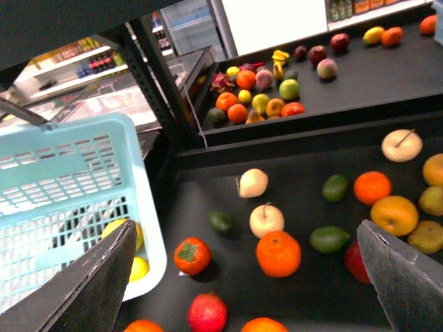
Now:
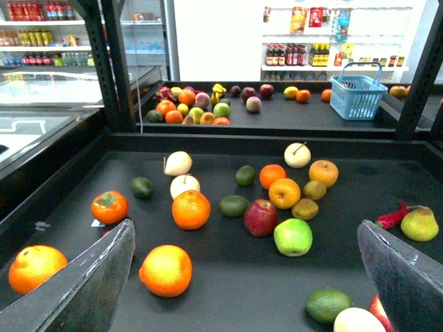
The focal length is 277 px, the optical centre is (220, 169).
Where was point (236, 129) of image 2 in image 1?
[312, 119]
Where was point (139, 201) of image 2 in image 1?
[220, 237]
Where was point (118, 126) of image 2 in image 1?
[182, 145]
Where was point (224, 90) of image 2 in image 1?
[287, 56]
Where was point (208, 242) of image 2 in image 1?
[305, 293]
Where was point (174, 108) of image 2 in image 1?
[234, 100]
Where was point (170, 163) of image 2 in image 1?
[244, 186]
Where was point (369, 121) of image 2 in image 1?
out of view
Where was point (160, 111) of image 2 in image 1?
[221, 107]
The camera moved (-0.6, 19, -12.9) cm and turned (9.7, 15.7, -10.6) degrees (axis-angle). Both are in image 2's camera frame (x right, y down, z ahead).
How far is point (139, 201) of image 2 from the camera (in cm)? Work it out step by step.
Match in image 1: (220, 237)
Lens distortion: small
Corrected for the turn = (220, 237) rotated by (-9.7, -15.7, 10.6) degrees = (121, 285)
Parallax in y = 285 - 201 = 84 px
Pixels from centre = 285 - 169 = 116 px
Depth = (focal length * move down - pixels from centre * move ahead) / parallax = (277 * 19 - 116 * (-12.9)) / 84 = (5263 - (-1496.4)) / 84 = 6759.4 / 84 = 80.5 cm
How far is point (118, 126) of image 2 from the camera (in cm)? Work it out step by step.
Match in image 1: (182, 145)
Lens distortion: small
Corrected for the turn = (182, 145) rotated by (-9.7, -15.7, 10.6) degrees = (101, 177)
Parallax in y = 177 - 126 = 51 px
Pixels from centre = 177 - 169 = 8 px
Depth = (focal length * move down - pixels from centre * move ahead) / parallax = (277 * 19 - 8 * (-12.9)) / 51 = (5263 - (-103.2)) / 51 = 5366.2 / 51 = 105.2 cm
